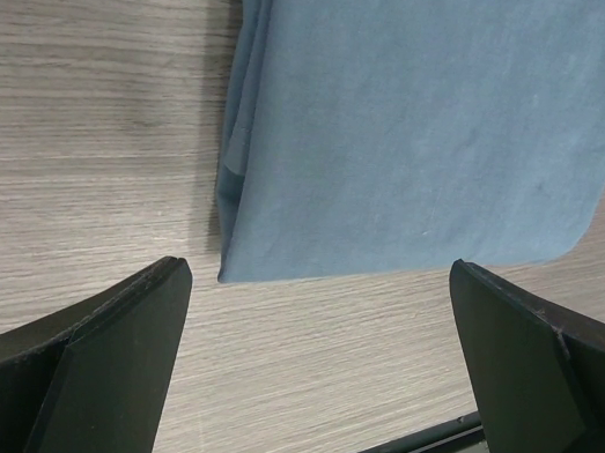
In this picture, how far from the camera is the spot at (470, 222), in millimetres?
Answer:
252
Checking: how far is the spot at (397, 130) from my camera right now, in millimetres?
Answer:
211
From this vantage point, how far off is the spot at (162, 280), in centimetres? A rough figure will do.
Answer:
13
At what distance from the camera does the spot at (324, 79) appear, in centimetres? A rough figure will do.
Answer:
19
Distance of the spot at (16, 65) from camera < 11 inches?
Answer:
yes
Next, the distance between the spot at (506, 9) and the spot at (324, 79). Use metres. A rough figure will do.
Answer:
0.10
